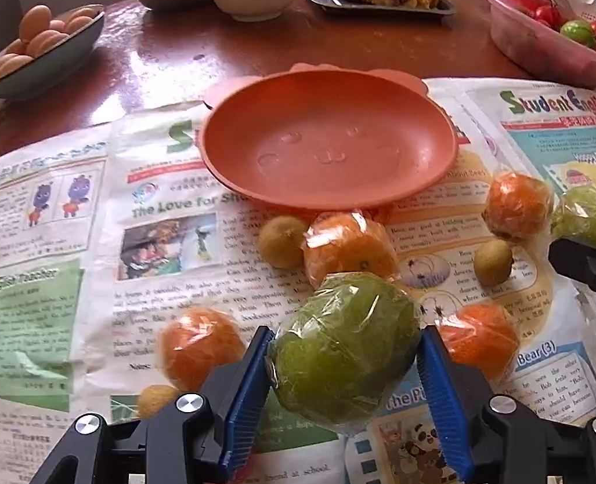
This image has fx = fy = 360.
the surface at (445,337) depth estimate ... 13.4 cm
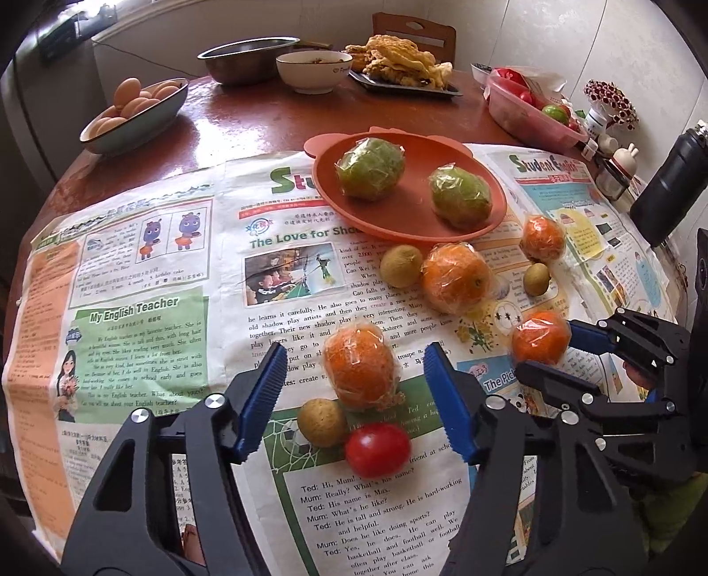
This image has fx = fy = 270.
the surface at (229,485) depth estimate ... 4.5 cm
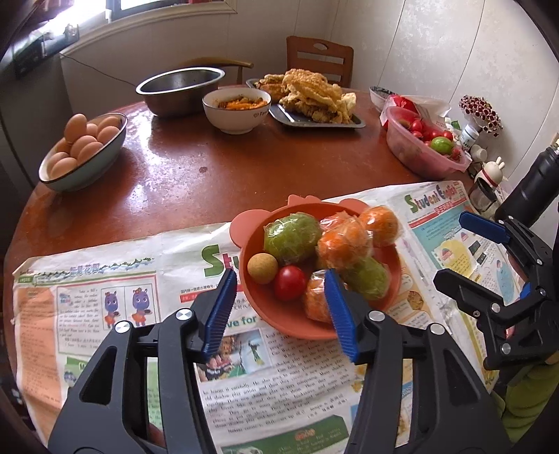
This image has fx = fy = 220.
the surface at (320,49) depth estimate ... 84.9 cm
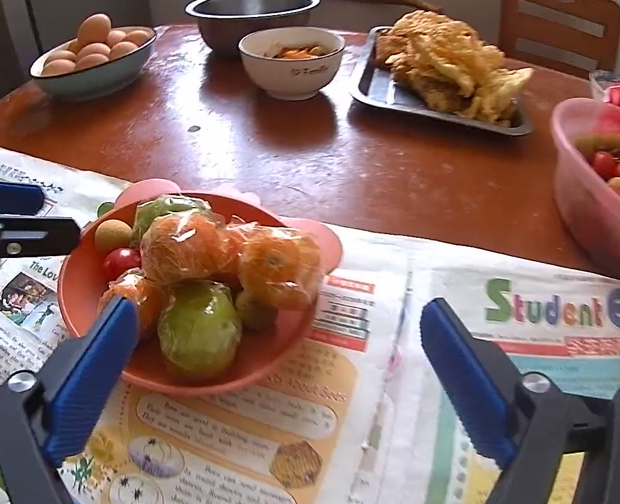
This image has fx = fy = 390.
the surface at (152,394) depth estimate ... 18.5 cm
